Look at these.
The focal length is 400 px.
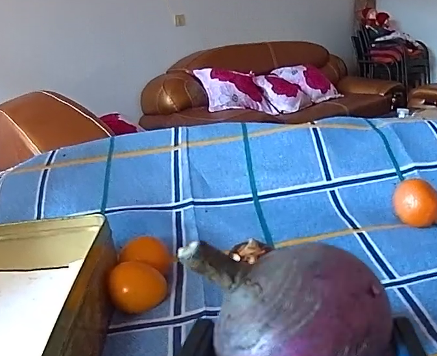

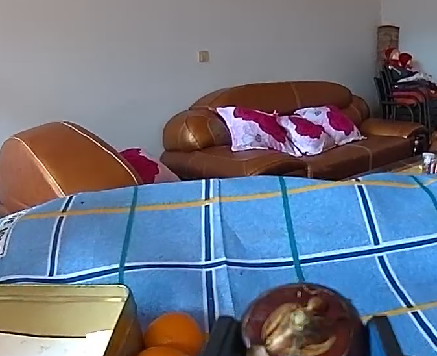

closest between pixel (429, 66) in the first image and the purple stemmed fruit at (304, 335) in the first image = purple stemmed fruit at (304, 335) in the first image
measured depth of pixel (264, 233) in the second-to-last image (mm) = 342
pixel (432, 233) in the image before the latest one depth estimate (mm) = 304
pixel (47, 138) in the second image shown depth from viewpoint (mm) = 1322
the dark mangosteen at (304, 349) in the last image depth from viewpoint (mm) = 95
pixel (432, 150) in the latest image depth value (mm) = 2998
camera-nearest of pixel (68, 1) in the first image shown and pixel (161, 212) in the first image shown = pixel (161, 212) in the first image shown
